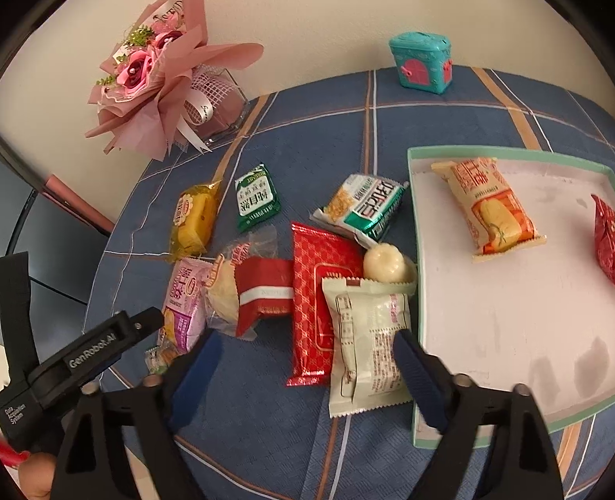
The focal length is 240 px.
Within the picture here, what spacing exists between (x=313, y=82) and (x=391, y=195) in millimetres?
362

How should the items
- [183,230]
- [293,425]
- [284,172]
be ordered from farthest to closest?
[284,172] → [183,230] → [293,425]

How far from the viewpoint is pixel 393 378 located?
12.6 centimetres

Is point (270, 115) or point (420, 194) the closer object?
point (420, 194)

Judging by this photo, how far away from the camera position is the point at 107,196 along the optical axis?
2.921ft

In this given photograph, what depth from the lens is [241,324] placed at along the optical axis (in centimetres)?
15.2

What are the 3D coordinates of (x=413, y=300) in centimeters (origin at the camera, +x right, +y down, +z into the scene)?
(7.7, 3.5, 15.9)

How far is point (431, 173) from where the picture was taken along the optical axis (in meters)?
0.201

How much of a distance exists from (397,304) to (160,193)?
1.574ft

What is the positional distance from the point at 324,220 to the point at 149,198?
44.7 centimetres

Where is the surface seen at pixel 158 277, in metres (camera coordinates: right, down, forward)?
(-0.212, 0.036, 0.294)

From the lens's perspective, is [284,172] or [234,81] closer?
[284,172]

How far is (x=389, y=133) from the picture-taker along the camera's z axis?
0.803 ft

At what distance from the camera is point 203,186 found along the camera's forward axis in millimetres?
272

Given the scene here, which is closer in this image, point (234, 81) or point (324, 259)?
point (324, 259)

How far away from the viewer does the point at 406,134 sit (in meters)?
0.235

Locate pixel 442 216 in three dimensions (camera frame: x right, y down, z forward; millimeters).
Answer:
(114, -30, 180)

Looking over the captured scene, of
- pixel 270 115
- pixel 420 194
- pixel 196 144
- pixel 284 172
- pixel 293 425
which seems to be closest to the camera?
pixel 293 425

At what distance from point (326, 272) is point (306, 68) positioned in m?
0.424

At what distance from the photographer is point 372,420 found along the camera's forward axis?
0.133m

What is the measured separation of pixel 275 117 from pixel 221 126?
11.4 cm

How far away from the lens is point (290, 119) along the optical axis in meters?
0.336

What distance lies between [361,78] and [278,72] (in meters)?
0.168
